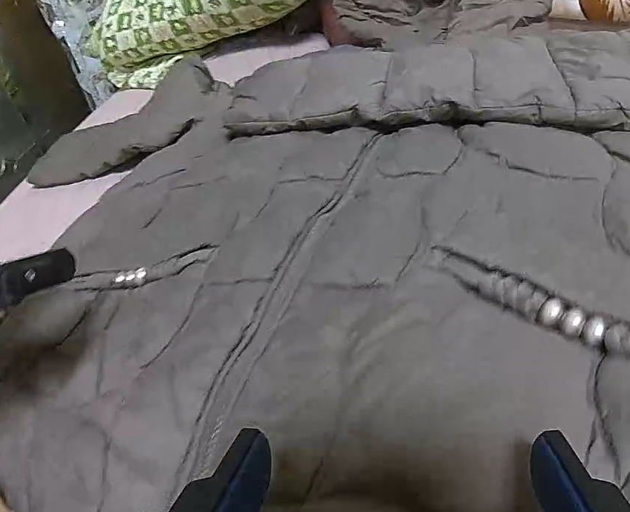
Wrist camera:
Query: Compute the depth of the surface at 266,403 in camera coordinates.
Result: 165 mm
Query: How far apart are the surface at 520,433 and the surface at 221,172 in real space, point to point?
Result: 284 mm
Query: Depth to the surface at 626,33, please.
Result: 314 mm
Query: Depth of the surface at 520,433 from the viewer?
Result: 123 mm
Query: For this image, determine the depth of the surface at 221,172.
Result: 343 mm
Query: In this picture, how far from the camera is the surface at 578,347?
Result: 141 mm
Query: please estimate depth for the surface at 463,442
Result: 127 mm
